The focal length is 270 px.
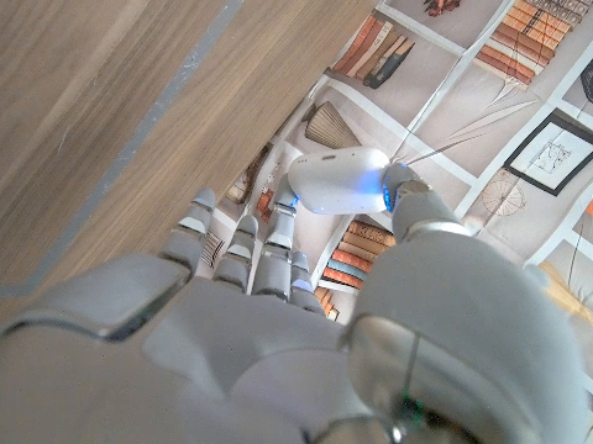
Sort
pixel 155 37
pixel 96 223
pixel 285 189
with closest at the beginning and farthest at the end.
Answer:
1. pixel 285 189
2. pixel 155 37
3. pixel 96 223

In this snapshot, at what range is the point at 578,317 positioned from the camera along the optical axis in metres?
0.446

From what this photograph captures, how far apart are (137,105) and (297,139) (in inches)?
12.01

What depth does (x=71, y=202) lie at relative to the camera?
0.317 metres

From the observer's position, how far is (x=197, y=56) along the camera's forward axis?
32.0 cm

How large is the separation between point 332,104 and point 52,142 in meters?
0.438

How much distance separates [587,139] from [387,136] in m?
0.316

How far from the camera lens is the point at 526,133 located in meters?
0.480

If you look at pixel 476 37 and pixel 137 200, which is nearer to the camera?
pixel 137 200

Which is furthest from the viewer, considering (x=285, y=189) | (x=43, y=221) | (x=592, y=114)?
(x=592, y=114)

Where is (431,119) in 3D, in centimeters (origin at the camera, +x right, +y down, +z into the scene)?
(25.1, -17.6, 51.5)

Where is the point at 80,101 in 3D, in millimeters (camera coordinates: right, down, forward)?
(-199, -102, 259)

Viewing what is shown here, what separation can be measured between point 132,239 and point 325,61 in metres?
0.455

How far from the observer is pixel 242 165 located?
55.1cm

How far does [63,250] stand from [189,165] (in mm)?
192

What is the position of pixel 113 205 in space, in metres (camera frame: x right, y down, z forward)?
(-0.243, -0.020, 0.366)

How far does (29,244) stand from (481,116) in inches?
27.02

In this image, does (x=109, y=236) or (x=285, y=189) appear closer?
(x=285, y=189)

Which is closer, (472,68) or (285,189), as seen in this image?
(285,189)

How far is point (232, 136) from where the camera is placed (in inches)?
18.39

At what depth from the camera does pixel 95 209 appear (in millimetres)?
349

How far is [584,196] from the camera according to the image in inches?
17.99

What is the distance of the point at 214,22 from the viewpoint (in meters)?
0.310
